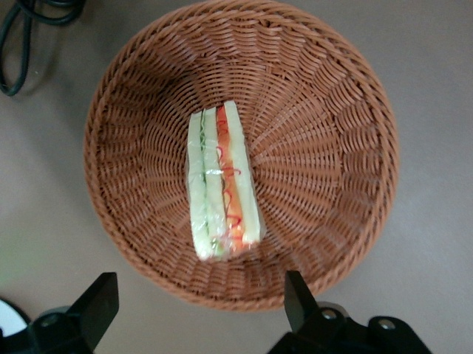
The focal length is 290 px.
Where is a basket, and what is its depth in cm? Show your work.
Location: (347, 132)
Edge pixels: (83, 155), (397, 155)
Size in the image = 397 - 83 = 314 px
Real size ≈ 28.9 cm
Distance = focal length · real size / size in the image = 290 · 28.9 / 314 = 26.7 cm
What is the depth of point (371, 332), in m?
0.10
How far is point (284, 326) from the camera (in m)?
0.35
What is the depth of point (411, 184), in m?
0.29
